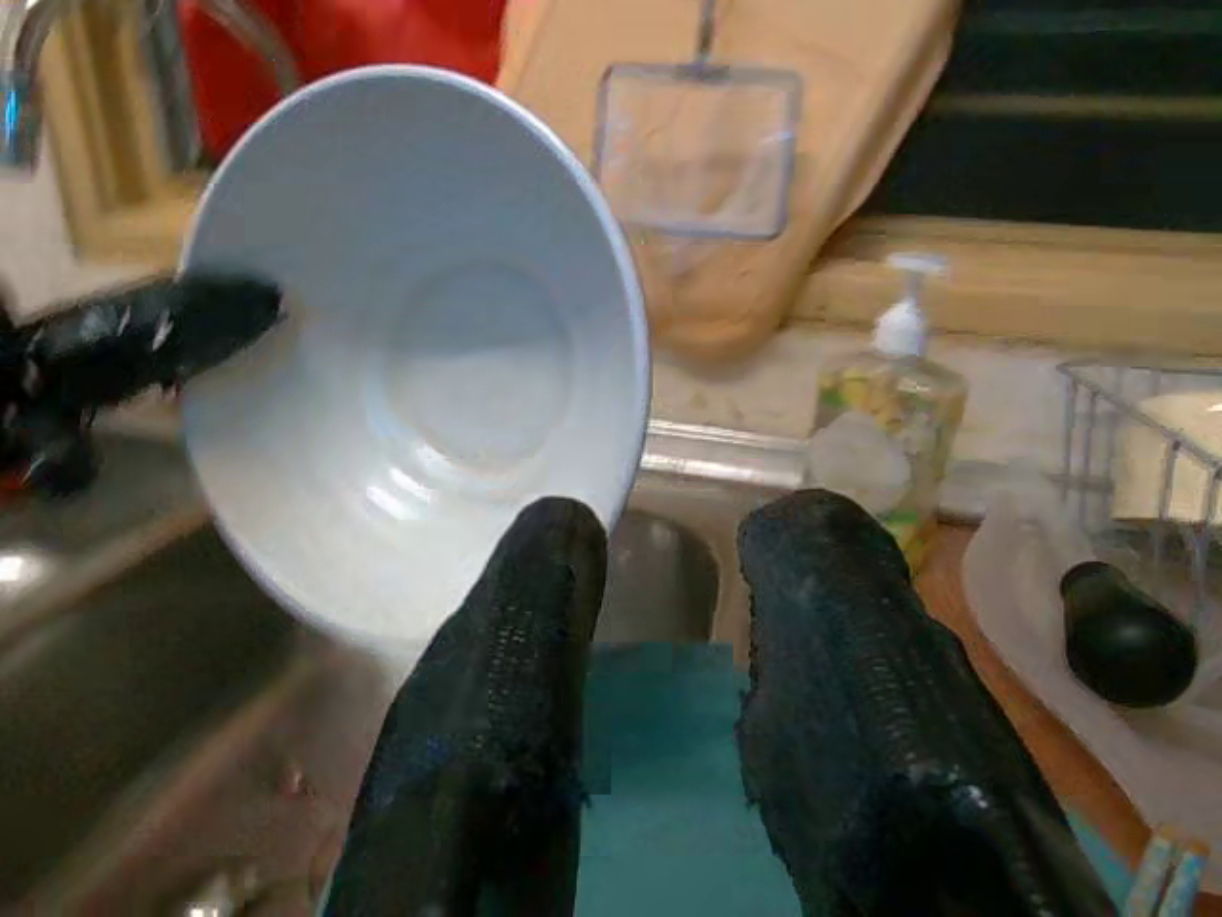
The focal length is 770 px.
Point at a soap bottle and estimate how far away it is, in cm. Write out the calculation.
Position in the image: (877, 394)
Opposite edges: (820, 384), (959, 423)
Size in the image = sqrt((959 - 820)^2 + (423 - 384)^2) = 144 px
Real size: about 8.0 cm
Depth = focal length * real size / size in the image = 770 * 8.0 / 144 = 42.8 cm
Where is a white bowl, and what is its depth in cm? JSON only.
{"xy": [413, 365], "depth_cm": 29.0}
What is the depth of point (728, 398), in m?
0.59
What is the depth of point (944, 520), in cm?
51.6
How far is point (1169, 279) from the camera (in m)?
0.51
